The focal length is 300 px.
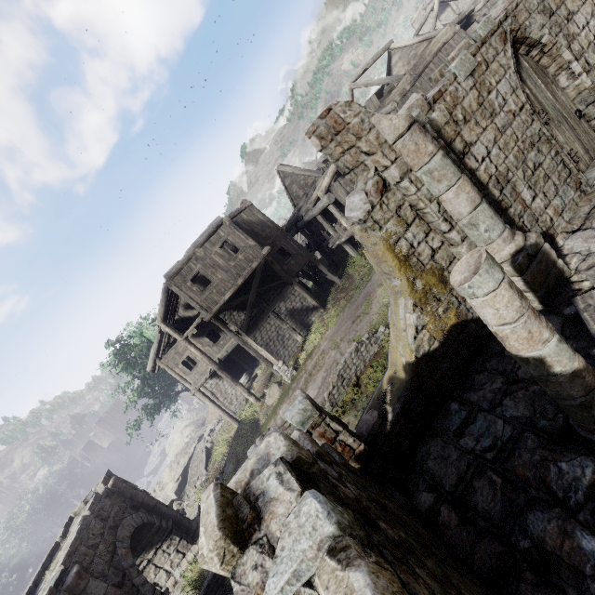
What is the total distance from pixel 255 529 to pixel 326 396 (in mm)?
10049

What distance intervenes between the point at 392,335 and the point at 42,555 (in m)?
80.5

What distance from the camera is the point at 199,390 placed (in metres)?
20.6

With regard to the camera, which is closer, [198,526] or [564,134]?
[564,134]

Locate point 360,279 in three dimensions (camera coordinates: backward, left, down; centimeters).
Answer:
(-1805, -381, -110)

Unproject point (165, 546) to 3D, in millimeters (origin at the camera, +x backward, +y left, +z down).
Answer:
(-13984, 6227, 11690)

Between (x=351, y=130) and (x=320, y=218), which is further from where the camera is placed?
(x=320, y=218)

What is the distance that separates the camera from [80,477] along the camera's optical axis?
61.3 metres

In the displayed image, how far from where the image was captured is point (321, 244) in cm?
2262

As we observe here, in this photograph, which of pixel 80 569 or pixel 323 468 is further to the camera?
pixel 80 569

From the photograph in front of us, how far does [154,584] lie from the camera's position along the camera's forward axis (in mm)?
13742

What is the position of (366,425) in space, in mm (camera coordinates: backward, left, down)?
(-6098, -1420, 2620)

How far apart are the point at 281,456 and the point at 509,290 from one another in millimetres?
2952

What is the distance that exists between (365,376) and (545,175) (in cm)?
801

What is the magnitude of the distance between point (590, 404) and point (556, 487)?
133 cm

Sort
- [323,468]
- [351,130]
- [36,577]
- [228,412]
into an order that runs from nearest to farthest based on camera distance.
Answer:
[323,468]
[351,130]
[36,577]
[228,412]

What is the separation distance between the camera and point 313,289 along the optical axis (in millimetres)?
28406

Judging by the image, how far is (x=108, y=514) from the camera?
12.4 metres

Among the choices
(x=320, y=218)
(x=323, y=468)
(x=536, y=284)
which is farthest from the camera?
(x=320, y=218)

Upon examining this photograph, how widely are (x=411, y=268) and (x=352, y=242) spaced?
1858 cm

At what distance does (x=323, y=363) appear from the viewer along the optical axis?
1459 centimetres

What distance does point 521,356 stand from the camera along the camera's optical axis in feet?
12.2

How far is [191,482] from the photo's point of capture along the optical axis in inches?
890
